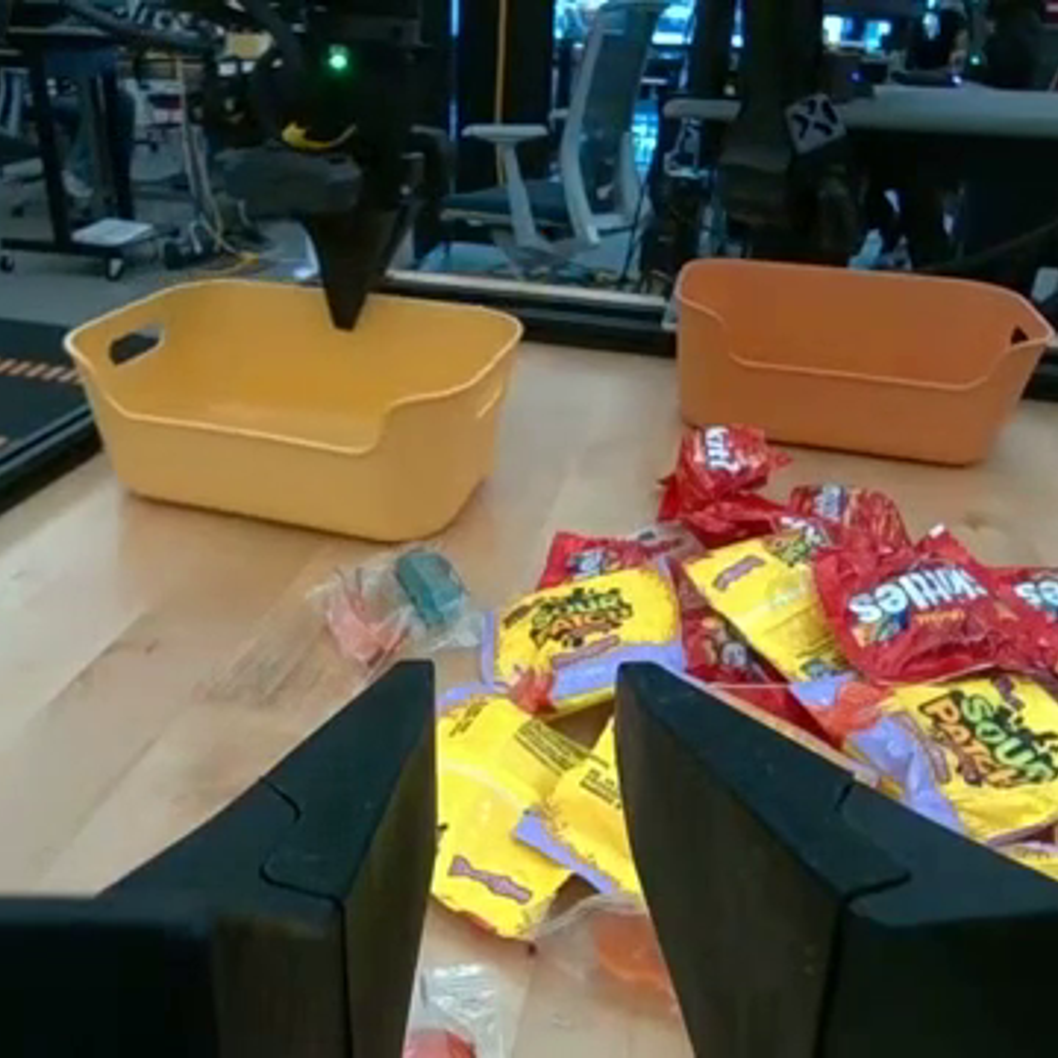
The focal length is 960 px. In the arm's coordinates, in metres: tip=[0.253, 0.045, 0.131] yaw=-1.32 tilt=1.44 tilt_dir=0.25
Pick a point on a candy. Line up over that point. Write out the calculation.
Candy: pixel (501, 753)
Spot straight below the gripper: below the image
Offset right in the image ≈ 0.005 m
Offset up in the image ≈ 0.145 m
Image right, in the arm's axes = (cos(yaw), sin(yaw)) = (cos(-1.32), sin(-1.32)) = (0.248, -0.969)
Image up, in the arm's axes = (-sin(yaw), cos(yaw)) = (0.969, 0.248)
Move = offset right * image right + offset up * image up = 0.005 * (0.248, -0.969) + 0.145 * (0.969, 0.248) = (0.142, 0.031) m
New position = tip + move = (0.253, 0.045) + (0.142, 0.031) = (0.395, 0.076) m
Length of the move = sqrt(0.142^2 + 0.031^2) = 0.145 m
Lined up before the move (within 0.02 m)? 0.145 >= 0.02, so no
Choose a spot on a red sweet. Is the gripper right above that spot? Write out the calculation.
Red sweet: pixel (724, 459)
Spot straight below the gripper: below the image
Offset right in the image ≈ 0.125 m
Offset up in the image ≈ 0.353 m
Image right, in the arm's axes = (cos(yaw), sin(yaw)) = (cos(-1.32), sin(-1.32)) = (0.248, -0.969)
Image up, in the arm's axes = (-sin(yaw), cos(yaw)) = (0.969, 0.248)
Move = offset right * image right + offset up * image up = 0.125 * (0.248, -0.969) + 0.353 * (0.969, 0.248) = (0.373, -0.034) m
New position = tip + move = (0.253, 0.045) + (0.373, -0.034) = (0.626, 0.011) m
Length of the move = sqrt(0.373^2 + (-0.034)^2) = 0.375 m
Lined up (within 0.02 m)? 0.375 >= 0.02, so no
